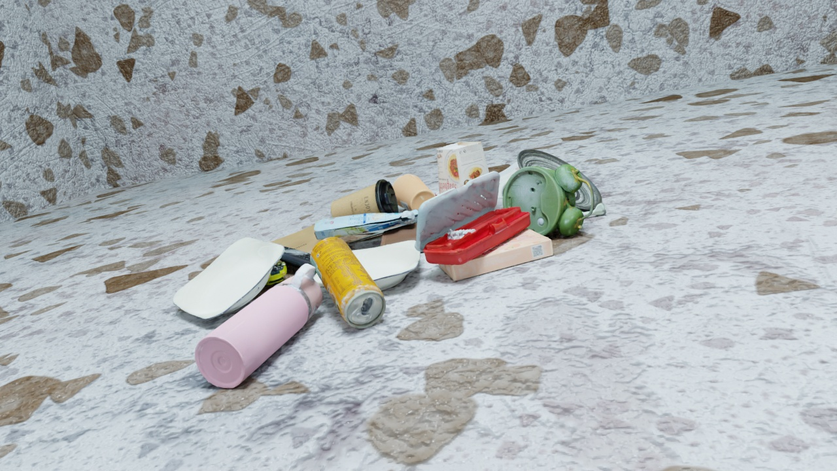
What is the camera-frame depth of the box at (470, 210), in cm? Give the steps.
Opposite edges: (429, 262), (527, 213)
True size across the line of sight ~ 16.6 cm
Size in the image = sqrt((527 - 429)**2 + (262 - 213)**2) = 110 px
Focal length ~ 600 px
Depth = focal length * true size / size in the image = 600 * 16.6 / 110 = 90.5 cm
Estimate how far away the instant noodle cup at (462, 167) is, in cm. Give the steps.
Opposite edges: (438, 170), (485, 159)
True size across the line of sight ~ 10.8 cm
Size in the image = sqrt((485 - 438)**2 + (170 - 159)**2) = 48 px
Depth = focal length * true size / size in the image = 600 * 10.8 / 48 = 135.0 cm
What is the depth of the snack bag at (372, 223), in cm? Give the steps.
Opposite edges: (314, 229), (416, 219)
True size across the line of sight ~ 18.9 cm
Size in the image = sqrt((416 - 314)**2 + (229 - 219)**2) = 102 px
Depth = focal length * true size / size in the image = 600 * 18.9 / 102 = 111.2 cm
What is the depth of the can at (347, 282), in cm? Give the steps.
Opposite edges: (324, 239), (373, 324)
True size across the line of sight ~ 13.1 cm
Size in the image = sqrt((373 - 324)**2 + (324 - 239)**2) = 98 px
Depth = focal length * true size / size in the image = 600 * 13.1 / 98 = 80.2 cm
